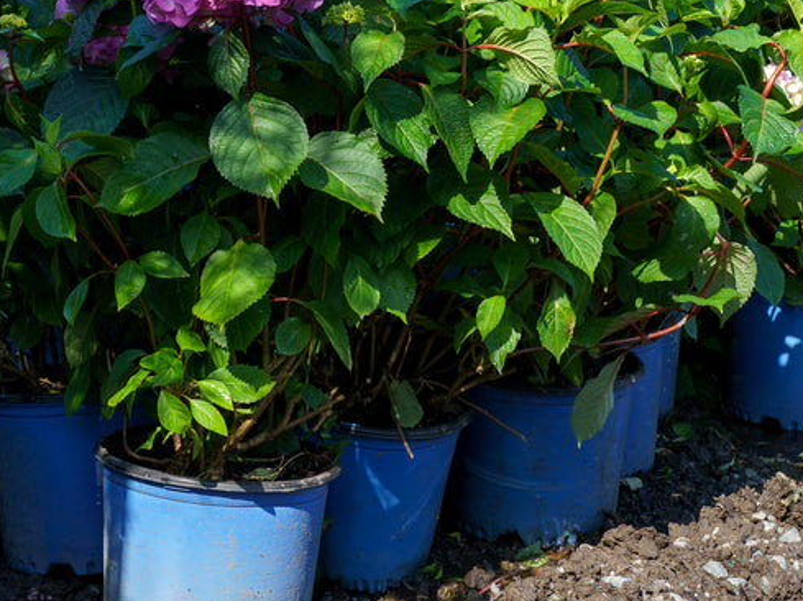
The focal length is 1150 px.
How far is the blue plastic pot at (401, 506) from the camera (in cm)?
223.8
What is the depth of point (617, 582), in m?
2.235
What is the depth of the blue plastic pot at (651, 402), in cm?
289.7
